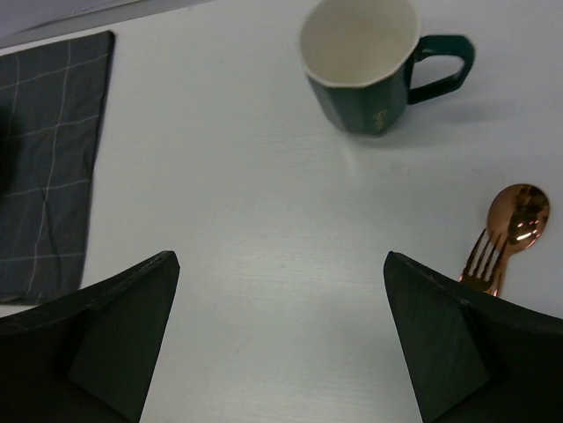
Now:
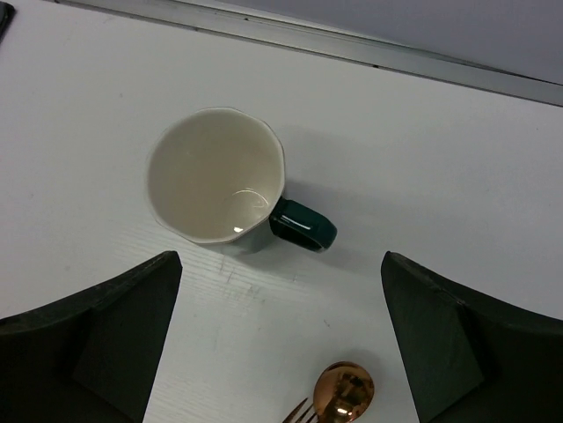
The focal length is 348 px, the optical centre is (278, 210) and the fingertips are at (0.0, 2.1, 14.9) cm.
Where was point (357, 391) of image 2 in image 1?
[536, 199]
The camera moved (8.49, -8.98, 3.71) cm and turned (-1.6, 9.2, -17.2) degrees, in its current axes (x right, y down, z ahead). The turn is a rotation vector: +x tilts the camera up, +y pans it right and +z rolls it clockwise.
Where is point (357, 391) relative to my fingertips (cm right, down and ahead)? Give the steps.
Match in image 1: (536, 199)
Lens distortion: small
Without the rotation = (536, 199) rotated by (1.6, -9.2, 17.2) degrees = (453, 253)
Disparity in y = 253 - 391 = -138 px
Pixels from centre = 253 - 210 = 43 px
Depth = (focal length · move down - pixels from centre · move ahead) / disparity = (348 · (-8.98) - 43 · 3.71) / (-138) = (-3125.04 - 159.53) / (-138) = -3284.57 / (-138) = 23.8 cm
Right of the camera ≈ 5.5 cm
Down from the camera ≈ 12.5 cm
From the fingertips = (right, down, depth) - fingertips = (5.5, 12.5, 23.8) - (0.0, 2.1, 14.9) = (5.5, 10.4, 8.9) cm
Is that point where the fingertips would close? no
